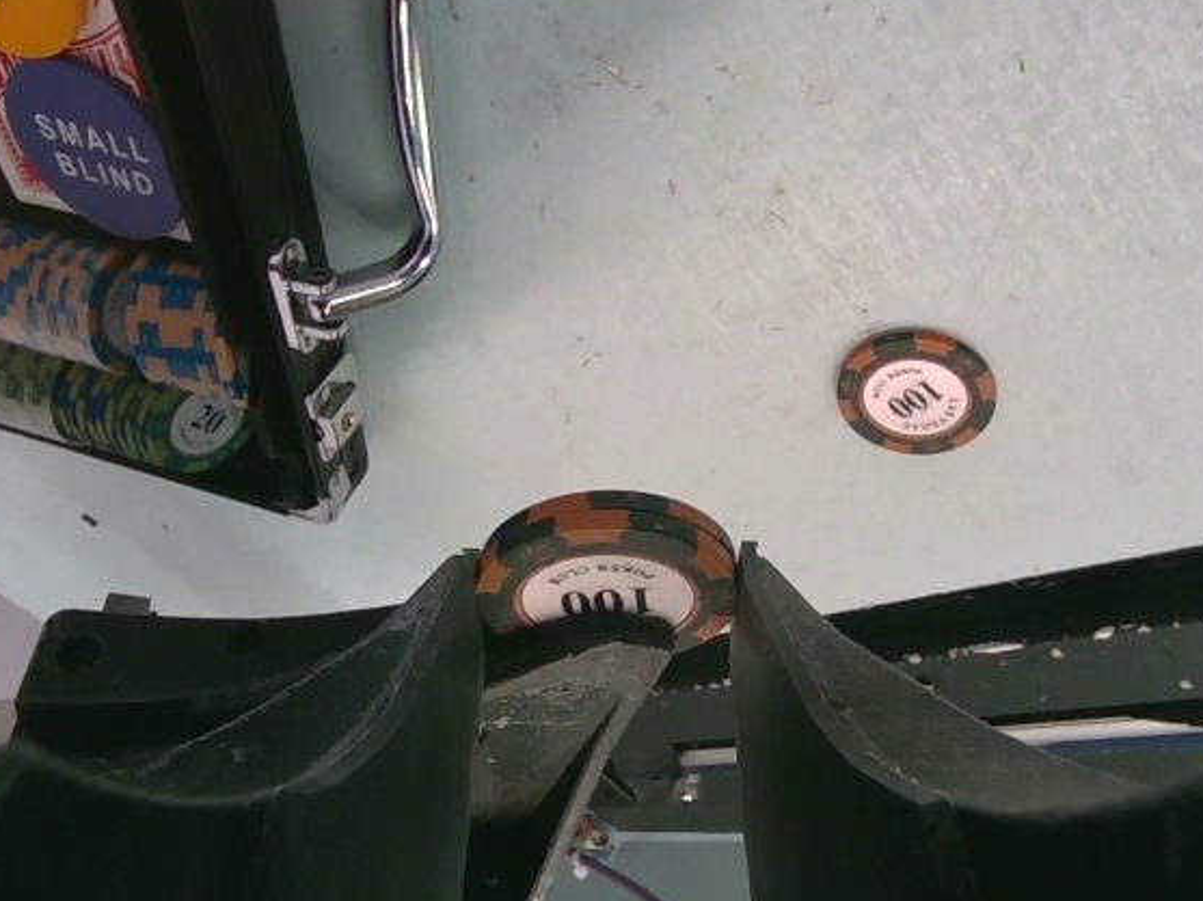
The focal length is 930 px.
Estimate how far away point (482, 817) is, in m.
0.177
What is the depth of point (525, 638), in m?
0.146
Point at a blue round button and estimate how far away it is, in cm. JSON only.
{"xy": [80, 122], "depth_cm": 22.4}
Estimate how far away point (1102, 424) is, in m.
0.232
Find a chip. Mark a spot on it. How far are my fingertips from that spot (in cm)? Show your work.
Where the fingertips would meet: at (608, 579), depth ≈ 14.9 cm
Chip: at (918, 387), depth ≈ 23.9 cm
Ahead = object depth - fingertip depth = 23.9 - 14.9 = 9.0 cm
Right of the fingertips ≈ 7.9 cm
Down from the fingertips ≈ -3.9 cm
Total distance = sqrt(ahead^2 + right^2 + down^2) = sqrt(9.0^2 + 7.9^2 + (-3.9)^2) = 12.6 cm
